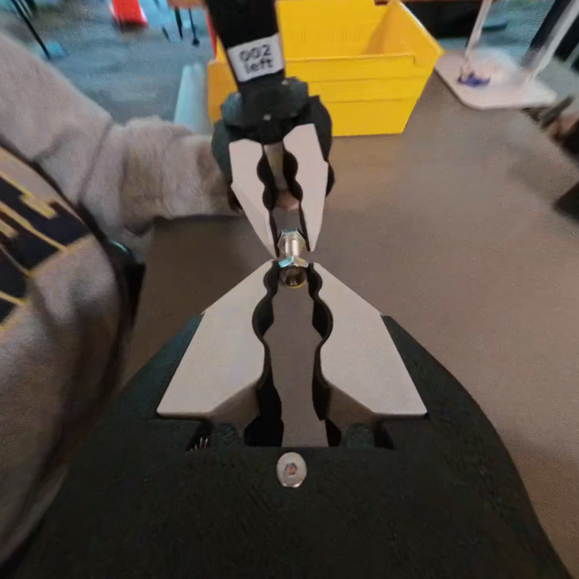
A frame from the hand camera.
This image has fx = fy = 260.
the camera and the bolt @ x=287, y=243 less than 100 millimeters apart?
no
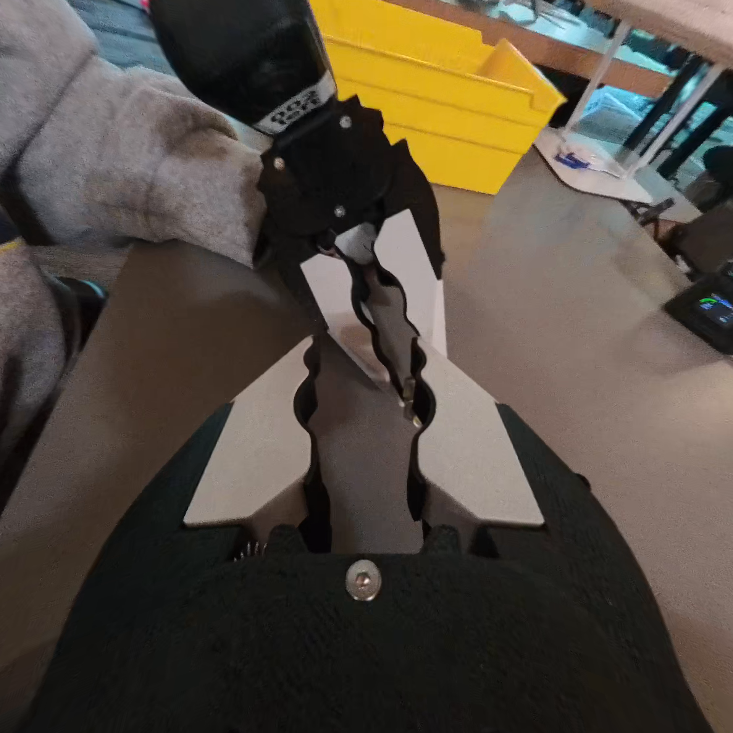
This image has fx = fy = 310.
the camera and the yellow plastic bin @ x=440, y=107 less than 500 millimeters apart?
yes
